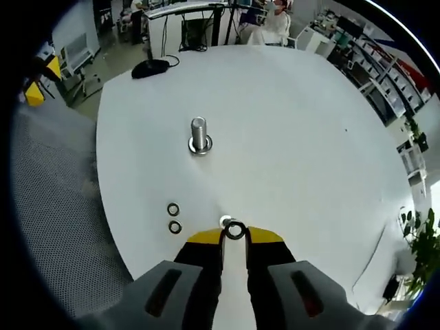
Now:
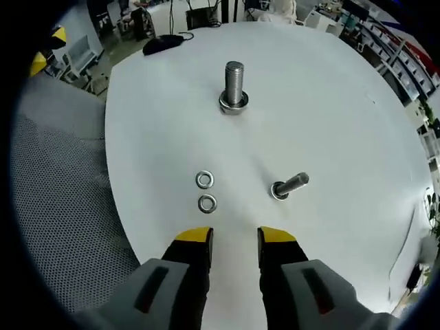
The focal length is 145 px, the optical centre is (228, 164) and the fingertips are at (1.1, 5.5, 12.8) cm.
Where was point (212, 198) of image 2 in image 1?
[178, 223]
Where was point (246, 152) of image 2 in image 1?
[207, 189]
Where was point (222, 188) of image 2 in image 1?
[186, 216]
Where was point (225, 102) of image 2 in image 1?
[192, 146]
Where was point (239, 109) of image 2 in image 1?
[204, 153]
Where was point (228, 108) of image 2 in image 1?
[195, 152]
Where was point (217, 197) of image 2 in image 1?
[182, 222]
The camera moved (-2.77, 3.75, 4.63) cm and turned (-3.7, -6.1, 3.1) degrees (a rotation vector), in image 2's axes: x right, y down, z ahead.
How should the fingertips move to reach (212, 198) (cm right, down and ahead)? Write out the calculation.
Same point in image 1: (178, 223)
Lens distortion: too large to triangulate
Depth by eye: about 14.4 cm
Right of the camera = (x - centre x) * depth / focal length = (212 - 228) * 14.4 / 145 = -1.6 cm
Down from the camera = (y - centre y) * depth / focal length = (198 - 164) * 14.4 / 145 = 3.4 cm
Offset = (right, down, depth) - fingertips = (-1.6, 3.4, 14.4) - (1.1, 5.5, 12.8) = (-2.7, -2.1, 1.6) cm
Between the fingers? no
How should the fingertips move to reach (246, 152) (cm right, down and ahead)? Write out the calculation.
Same point in image 1: (207, 189)
Lens distortion: small
Corrected for the turn = (207, 189) rotated by (3.7, 6.1, -3.1) degrees = (224, 180)
Parallax in y = 180 - 152 = 28 px
Pixels from centre = 180 - 164 = 16 px
Depth = (focal length * move down - pixels from centre * move ahead) / parallax = (145 * 3.75 - 16 * 4.63) / 28 = (543.75 - 74.08) / 28 = 469.67 / 28 = 16.8 cm
Right of the camera = (x - centre x) * depth / focal length = (246 - 228) * 16.8 / 145 = 2.1 cm
Down from the camera = (y - centre y) * depth / focal length = (152 - 164) * 16.8 / 145 = -1.4 cm
Offset = (right, down, depth) - fingertips = (2.1, -1.4, 16.8) - (1.1, 5.5, 12.8) = (1.0, -6.9, 4.0) cm
Between the fingers? no
